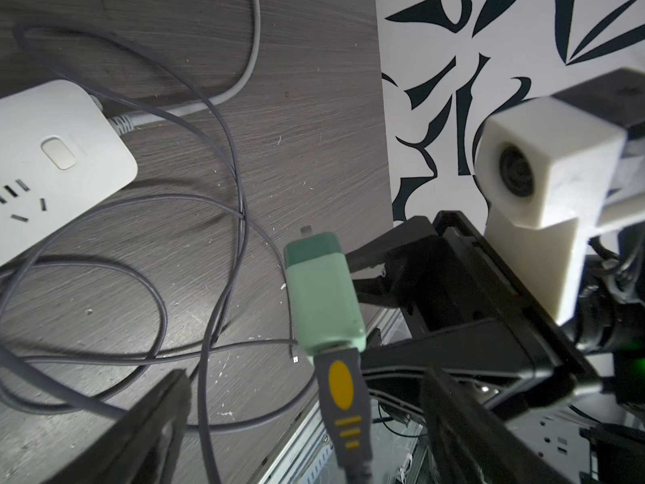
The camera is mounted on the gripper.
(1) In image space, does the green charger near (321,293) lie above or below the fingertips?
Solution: above
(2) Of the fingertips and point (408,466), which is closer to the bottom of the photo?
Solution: point (408,466)
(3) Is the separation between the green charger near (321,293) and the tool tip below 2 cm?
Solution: no
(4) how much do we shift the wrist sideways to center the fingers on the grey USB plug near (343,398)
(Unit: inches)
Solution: right: 0.5
